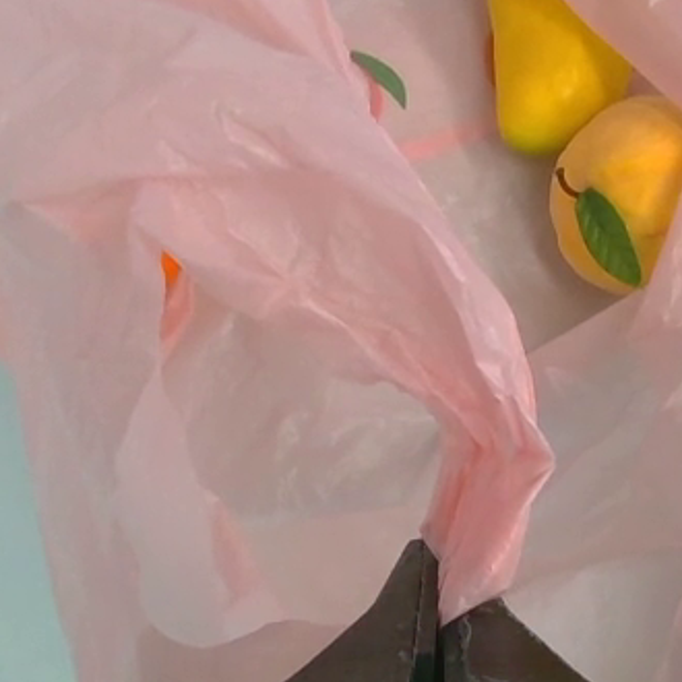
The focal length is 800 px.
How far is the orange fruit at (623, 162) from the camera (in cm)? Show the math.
Actual span ≈ 7.4 cm
Edge pixels: (583, 278), (648, 95)
Apparent span = √((648 - 583)² + (278 - 95)²) = 194 px
Distance = focal length × actual span / apparent span = 800 × 7.4 / 194 = 30.5 cm
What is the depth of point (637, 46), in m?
0.298
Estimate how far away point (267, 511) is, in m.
0.339
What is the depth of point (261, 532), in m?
0.337
